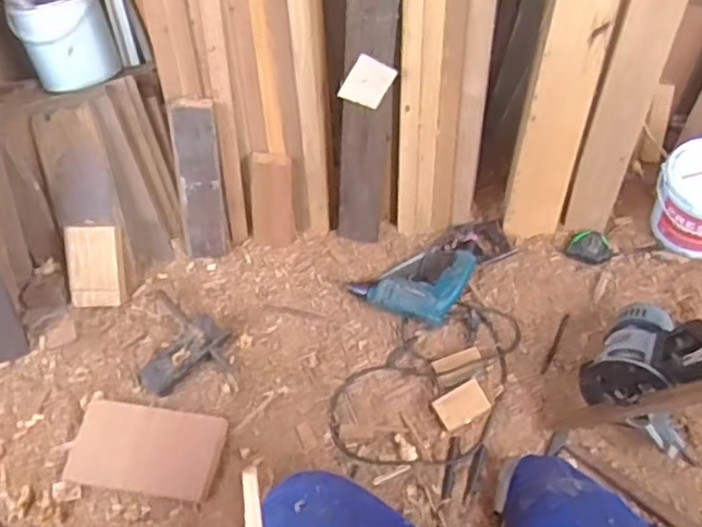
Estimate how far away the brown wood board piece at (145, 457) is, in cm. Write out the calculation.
Endpoints: (73, 439), (219, 462)
Actual span ≈ 27.0 cm
Apparent span = √((219 − 73)² + (462 − 439)²) = 148 px
Focal length ≈ 670 px
Depth = focal length × actual span / apparent span = 670 × 27.0 / 148 = 122.2 cm
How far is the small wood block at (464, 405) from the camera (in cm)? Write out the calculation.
Endpoints: (438, 419), (484, 392)
Actual span ≈ 10.2 cm
Apparent span = √((484 − 438)² + (419 − 392)²) = 53 px
Depth = focal length × actual span / apparent span = 670 × 10.2 / 53 = 128.9 cm
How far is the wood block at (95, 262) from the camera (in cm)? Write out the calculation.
Endpoints: (95, 225), (95, 307)
Actual span ≈ 16.7 cm
Apparent span = 307 − 225 = 82 px
Depth = focal length × actual span / apparent span = 670 × 16.7 / 82 = 136.5 cm
